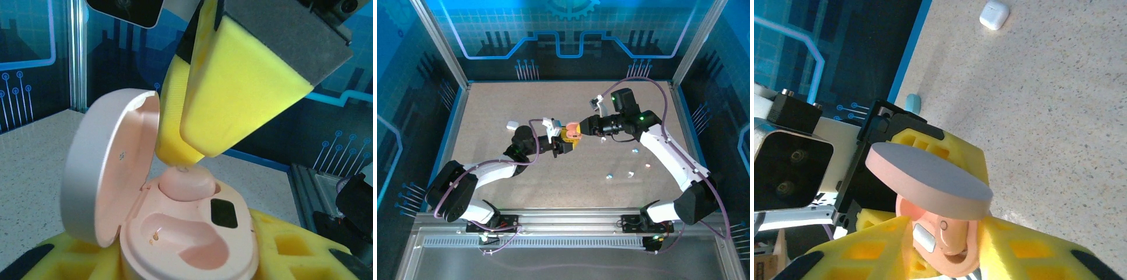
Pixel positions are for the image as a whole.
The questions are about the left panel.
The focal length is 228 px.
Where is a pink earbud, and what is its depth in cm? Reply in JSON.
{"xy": [187, 184], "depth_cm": 8.3}
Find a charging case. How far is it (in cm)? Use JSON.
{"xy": [233, 248], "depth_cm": 5.9}
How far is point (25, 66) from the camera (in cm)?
57.5
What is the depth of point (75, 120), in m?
0.68
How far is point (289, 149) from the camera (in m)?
0.67
